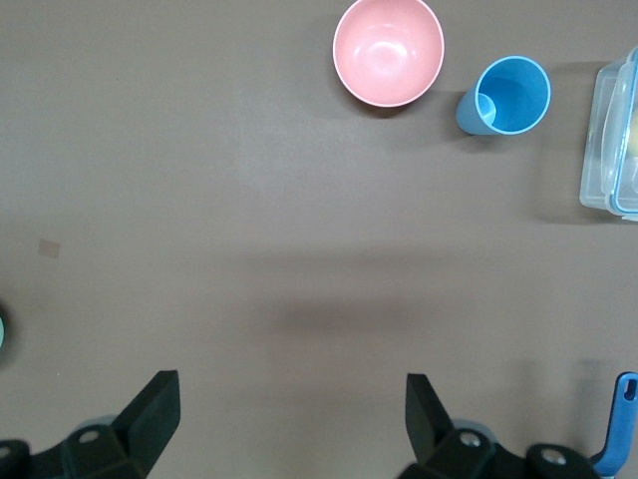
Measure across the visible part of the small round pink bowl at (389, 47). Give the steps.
Real size ≈ 13.3 cm
Opposite edges: (333, 53), (443, 53)
Apparent size = 443 − 333 = 110 px
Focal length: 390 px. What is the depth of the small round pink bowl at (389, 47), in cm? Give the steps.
Depth = focal length × real size ÷ apparent size = 390 × 13.3 ÷ 110 = 47.2 cm
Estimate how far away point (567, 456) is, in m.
0.09
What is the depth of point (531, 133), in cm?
52.6
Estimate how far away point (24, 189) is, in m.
0.54
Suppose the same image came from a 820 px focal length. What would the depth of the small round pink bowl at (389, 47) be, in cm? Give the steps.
Depth = focal length × real size ÷ apparent size = 820 × 13.3 ÷ 110 = 99.1 cm
